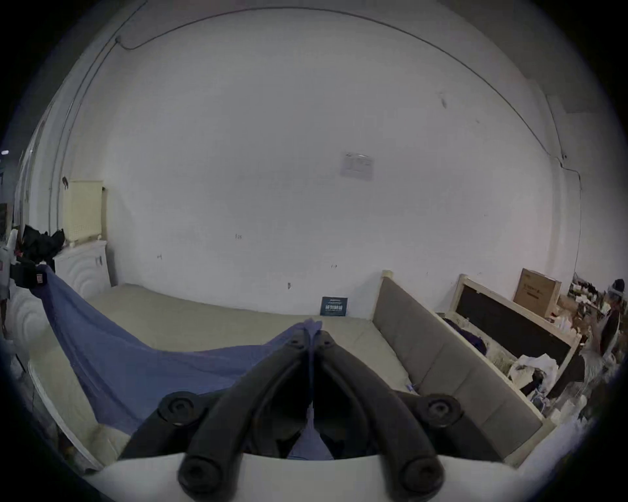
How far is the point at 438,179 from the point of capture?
3.569 feet

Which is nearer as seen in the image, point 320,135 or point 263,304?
point 320,135

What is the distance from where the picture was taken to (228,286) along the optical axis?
1122mm

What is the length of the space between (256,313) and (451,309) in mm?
1631

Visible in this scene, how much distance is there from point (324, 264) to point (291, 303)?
336 millimetres

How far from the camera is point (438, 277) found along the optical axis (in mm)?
1259

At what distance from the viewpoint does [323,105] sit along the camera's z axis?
93.0cm

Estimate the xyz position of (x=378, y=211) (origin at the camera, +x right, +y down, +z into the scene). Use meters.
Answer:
(0.403, -0.251, 1.108)

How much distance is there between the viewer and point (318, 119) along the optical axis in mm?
953

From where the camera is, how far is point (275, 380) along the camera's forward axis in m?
0.06

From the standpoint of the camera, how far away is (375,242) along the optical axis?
114.7 cm

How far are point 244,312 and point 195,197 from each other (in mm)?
802

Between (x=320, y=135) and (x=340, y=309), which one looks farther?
(x=340, y=309)

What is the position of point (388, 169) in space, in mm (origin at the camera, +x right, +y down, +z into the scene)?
(476, -526, 1053)

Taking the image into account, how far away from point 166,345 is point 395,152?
1688 mm

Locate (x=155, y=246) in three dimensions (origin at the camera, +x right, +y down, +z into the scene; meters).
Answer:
(-1.140, -0.035, 1.023)

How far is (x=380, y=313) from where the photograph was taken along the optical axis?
105.6 centimetres

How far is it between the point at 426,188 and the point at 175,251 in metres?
1.79

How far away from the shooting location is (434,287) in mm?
1274

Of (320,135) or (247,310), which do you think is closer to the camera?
(320,135)

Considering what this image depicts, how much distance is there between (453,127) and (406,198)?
2.725ft
